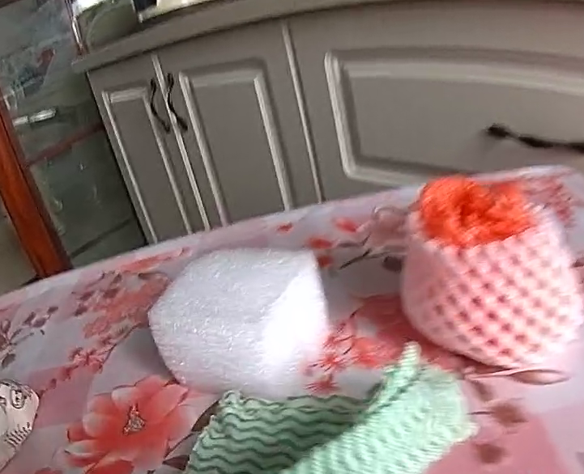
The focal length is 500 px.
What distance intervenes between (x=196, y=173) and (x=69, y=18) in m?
0.789

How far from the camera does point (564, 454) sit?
0.169 meters

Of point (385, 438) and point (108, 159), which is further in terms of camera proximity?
point (108, 159)

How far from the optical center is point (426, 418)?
0.173 m

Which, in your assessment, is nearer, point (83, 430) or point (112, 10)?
point (83, 430)

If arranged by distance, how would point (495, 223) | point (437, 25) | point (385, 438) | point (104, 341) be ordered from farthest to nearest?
1. point (437, 25)
2. point (104, 341)
3. point (495, 223)
4. point (385, 438)

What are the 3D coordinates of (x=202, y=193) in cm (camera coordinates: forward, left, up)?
(113.0, 20.3, 10.3)

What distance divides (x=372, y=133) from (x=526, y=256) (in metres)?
0.537

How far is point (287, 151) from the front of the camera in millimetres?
865

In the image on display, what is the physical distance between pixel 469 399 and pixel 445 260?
0.064 metres

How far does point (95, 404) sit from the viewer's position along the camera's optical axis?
261 mm

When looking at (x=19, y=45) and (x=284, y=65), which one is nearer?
(x=284, y=65)

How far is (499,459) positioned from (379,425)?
0.200ft

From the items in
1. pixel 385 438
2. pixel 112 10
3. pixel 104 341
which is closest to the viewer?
pixel 385 438

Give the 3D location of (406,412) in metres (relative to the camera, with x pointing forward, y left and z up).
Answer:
(0.169, -0.041, -0.062)

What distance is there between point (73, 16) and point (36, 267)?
31.33 inches

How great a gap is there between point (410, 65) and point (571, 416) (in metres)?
0.527

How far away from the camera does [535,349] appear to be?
0.680ft

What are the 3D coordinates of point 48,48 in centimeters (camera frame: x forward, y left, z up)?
(133.4, 73.3, 62.0)

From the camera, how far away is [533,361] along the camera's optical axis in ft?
0.718

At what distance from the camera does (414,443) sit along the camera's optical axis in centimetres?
16.8

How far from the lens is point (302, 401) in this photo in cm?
21.6

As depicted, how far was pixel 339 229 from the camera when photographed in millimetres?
381
